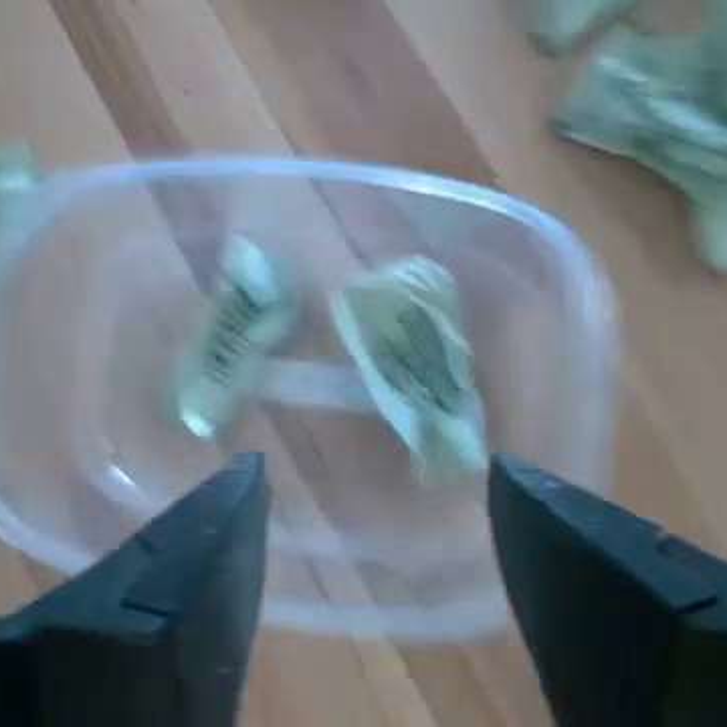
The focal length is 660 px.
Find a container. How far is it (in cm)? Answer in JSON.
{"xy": [81, 457], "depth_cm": 20.3}
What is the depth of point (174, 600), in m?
0.062
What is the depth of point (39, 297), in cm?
20.9
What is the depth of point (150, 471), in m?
0.197
